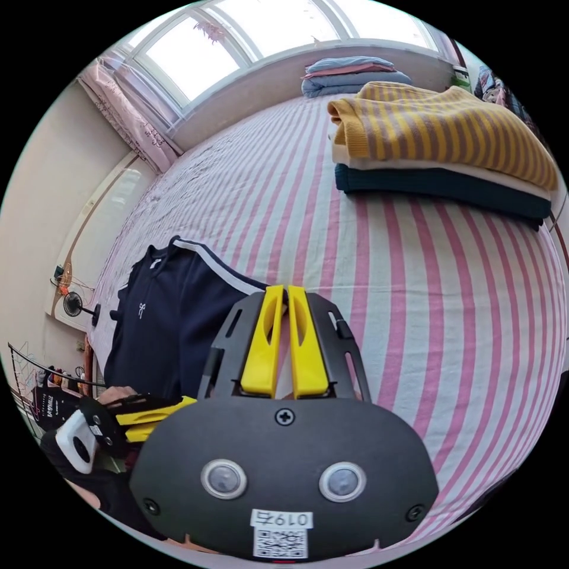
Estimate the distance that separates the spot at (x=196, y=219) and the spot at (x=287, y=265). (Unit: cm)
41.6

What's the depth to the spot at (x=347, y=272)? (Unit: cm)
20.8

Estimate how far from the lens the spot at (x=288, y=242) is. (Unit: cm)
26.9

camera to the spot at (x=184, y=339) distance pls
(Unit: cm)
27.4

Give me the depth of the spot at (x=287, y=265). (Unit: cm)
25.1

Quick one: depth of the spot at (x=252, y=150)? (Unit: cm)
53.9

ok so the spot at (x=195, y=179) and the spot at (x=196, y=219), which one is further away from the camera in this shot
spot at (x=195, y=179)

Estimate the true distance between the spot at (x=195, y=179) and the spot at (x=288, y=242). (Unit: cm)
81.9

